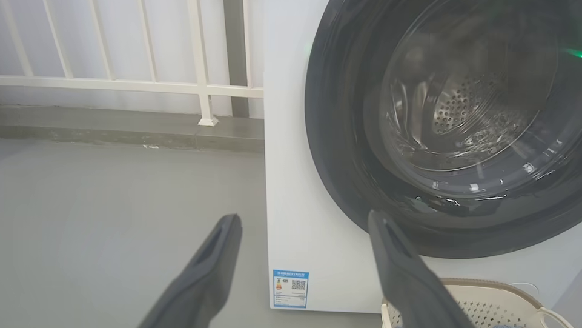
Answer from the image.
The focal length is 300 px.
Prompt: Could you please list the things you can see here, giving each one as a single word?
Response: Washer, railing, label, basket, floor, gripper

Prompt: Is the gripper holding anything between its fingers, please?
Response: No, there is nothing between the gripper's fingers.

Prompt: Where along the depth axis is pixel <116, 138>, counting from the camera? Reply in plain English.
Response: Pixel <116, 138> sits about 1307 mm away.

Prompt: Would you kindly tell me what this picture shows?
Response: A gripper's two dark fingers are open in front of a white front-loading washing machine, with a pale basket at the lower right and a white railing beyond a grey floor.

Prompt: Along the viewing direction, how far away is pixel <132, 187>? Reply in plain English.
Response: 1041 mm, roughly.

Prompt: Please report the distance between the lens and the door @ <344, 136>. Reply in plain English.
Response: 392 mm, roughly.

Prompt: What's nearer the camera in this picture, the white railing @ <107, 83> or pixel <458, 76>? Reply in plain English.
Response: Pixel <458, 76>.

